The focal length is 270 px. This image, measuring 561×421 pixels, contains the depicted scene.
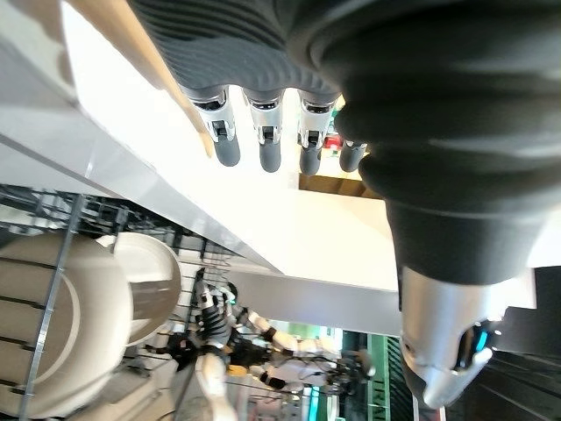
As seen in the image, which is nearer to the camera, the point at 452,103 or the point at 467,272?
the point at 452,103

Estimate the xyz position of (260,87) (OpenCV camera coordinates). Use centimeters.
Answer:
(-0.9, -5.0, 10.0)

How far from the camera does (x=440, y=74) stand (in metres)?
0.053

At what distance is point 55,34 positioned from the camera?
0.264 feet

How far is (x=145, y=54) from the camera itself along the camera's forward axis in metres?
0.124

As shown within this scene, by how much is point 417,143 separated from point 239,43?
0.058 metres

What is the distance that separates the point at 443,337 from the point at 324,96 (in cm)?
10.9

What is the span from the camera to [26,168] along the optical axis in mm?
185

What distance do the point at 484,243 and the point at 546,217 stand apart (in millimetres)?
14

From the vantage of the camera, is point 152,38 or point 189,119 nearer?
point 152,38

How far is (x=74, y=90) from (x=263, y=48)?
63 millimetres

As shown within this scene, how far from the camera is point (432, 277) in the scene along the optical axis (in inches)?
3.37

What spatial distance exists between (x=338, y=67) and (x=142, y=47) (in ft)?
0.339

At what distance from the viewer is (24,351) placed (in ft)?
0.851

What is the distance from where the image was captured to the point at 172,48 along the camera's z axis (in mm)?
83

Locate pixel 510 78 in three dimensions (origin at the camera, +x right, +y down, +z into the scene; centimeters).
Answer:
(4.1, -2.7, 5.0)

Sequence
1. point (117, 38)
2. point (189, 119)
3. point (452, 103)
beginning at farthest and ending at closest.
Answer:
1. point (189, 119)
2. point (117, 38)
3. point (452, 103)

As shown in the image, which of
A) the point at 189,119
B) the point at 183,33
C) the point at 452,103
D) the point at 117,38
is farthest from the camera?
the point at 189,119

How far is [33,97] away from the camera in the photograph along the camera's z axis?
88 mm

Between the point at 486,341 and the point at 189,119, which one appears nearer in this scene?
the point at 486,341

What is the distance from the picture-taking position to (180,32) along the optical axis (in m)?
0.076

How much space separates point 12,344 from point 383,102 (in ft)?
1.220

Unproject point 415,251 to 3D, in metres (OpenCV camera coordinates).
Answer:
(0.039, 0.008, 0.083)
